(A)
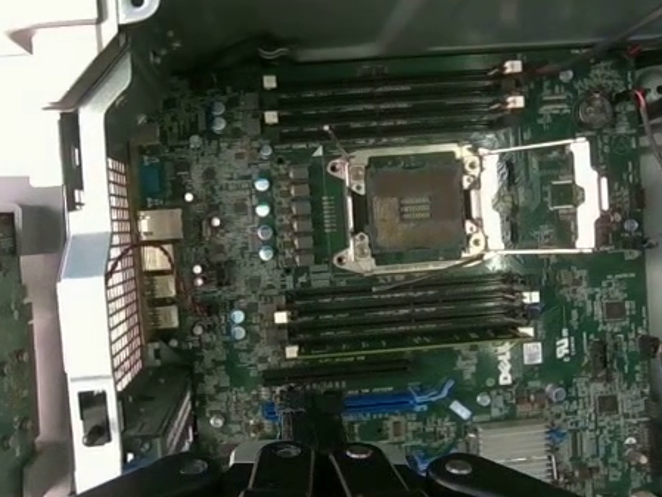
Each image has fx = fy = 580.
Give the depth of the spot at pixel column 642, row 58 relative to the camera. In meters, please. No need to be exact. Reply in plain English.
It's roughly 0.37 metres from the lens.
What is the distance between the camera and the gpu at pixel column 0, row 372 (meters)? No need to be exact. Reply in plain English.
It's 0.29 metres away.
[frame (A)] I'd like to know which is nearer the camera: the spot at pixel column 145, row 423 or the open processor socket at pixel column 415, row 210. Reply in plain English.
The spot at pixel column 145, row 423 is closer.
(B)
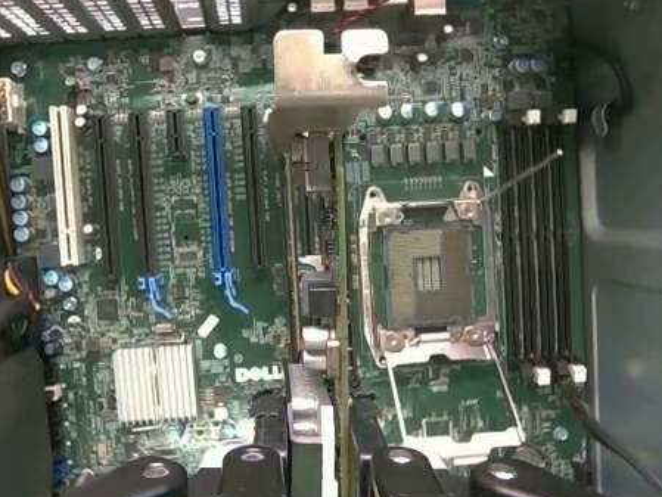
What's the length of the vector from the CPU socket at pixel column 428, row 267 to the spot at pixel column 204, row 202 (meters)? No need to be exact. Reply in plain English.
About 0.13 metres apart.
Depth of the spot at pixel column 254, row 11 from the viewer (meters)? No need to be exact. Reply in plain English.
About 0.29 metres from the camera.
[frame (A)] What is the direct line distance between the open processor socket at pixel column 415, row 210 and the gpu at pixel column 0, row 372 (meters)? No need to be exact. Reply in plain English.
Around 0.25 metres.
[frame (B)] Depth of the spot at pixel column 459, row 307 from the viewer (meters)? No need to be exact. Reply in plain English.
That's 0.34 metres.
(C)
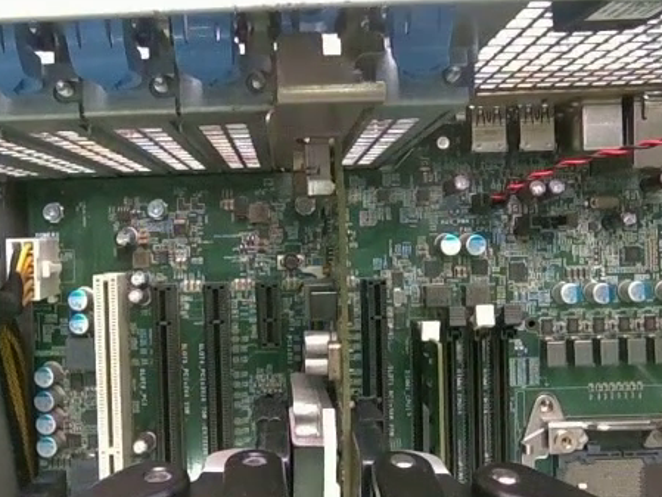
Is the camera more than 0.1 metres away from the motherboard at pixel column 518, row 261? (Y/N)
Y
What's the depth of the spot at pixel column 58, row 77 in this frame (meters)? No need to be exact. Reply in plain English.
Around 0.12 metres.
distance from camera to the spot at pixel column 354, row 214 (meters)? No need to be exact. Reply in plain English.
Estimated at 0.23 metres.
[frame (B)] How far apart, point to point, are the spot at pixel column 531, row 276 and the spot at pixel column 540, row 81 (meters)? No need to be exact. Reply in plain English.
About 0.11 metres, straight-line.
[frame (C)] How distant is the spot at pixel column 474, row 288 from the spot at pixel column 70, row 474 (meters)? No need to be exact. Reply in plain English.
Around 0.17 metres.
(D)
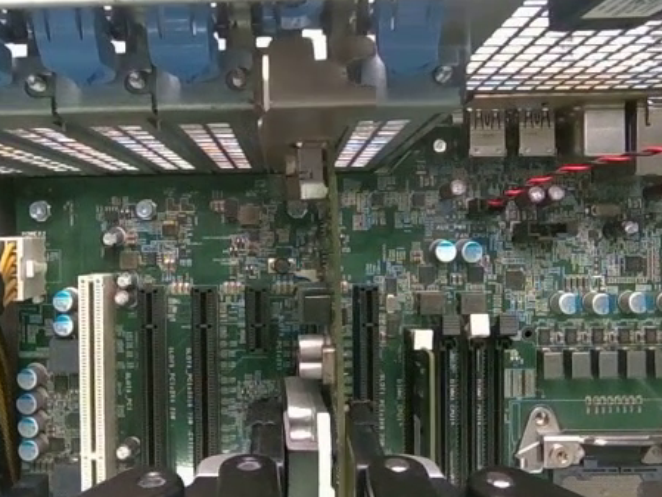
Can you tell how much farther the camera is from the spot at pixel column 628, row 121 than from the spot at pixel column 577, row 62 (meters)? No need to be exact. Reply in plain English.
Roughly 0.04 metres.
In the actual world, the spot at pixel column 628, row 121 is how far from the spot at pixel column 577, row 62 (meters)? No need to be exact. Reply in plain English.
That's roughly 0.06 metres.
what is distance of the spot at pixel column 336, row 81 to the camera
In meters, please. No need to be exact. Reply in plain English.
Approximately 0.12 metres.
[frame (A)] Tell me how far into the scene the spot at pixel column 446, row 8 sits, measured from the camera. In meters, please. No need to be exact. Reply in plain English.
Around 0.28 metres.
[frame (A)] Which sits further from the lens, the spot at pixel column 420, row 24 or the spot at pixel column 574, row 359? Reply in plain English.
The spot at pixel column 574, row 359 lies farther out.
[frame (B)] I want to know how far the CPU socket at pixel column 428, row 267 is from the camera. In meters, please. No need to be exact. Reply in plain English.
0.34 metres, roughly.
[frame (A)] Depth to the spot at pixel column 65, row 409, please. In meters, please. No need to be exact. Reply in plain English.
I'd estimate 0.36 metres.
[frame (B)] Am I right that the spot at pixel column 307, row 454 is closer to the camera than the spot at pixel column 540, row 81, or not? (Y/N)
Y
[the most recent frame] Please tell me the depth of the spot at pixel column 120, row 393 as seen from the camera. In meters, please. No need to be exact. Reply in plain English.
Maybe 0.22 metres.
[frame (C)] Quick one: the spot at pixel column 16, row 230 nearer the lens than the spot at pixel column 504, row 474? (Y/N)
N
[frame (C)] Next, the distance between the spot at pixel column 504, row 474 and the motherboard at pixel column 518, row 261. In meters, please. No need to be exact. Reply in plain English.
Best guess: 0.15 metres.
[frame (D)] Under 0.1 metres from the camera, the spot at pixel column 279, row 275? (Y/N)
N
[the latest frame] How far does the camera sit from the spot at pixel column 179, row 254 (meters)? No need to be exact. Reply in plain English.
Estimated at 0.22 metres.
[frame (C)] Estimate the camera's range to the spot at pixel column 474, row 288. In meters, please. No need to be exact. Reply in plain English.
Estimated at 0.23 metres.
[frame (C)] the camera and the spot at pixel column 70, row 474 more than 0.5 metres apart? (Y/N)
N
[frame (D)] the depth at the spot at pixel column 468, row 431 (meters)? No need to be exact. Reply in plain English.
Close to 0.23 metres.
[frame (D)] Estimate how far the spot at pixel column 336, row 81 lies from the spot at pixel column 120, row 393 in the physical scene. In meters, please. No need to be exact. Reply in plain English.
They're about 0.16 metres apart.
